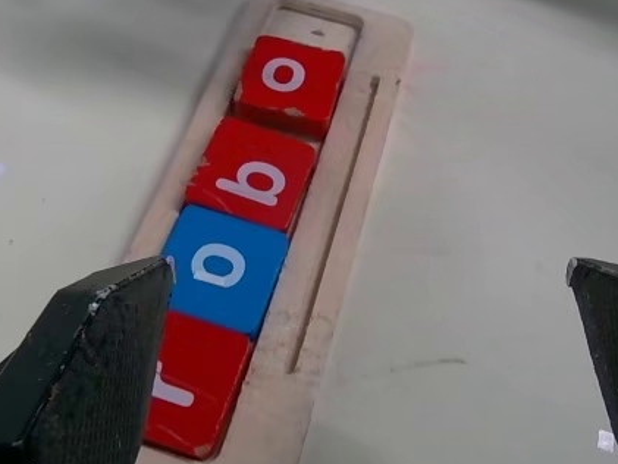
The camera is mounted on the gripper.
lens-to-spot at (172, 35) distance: 20.4 centimeters
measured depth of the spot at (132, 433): 8.3 centimeters
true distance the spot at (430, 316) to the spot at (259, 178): 6.4 centimeters
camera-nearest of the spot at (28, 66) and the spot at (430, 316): the spot at (430, 316)
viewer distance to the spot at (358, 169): 18.2 centimeters
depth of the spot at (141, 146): 18.1 centimeters
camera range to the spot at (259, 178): 17.4 centimeters
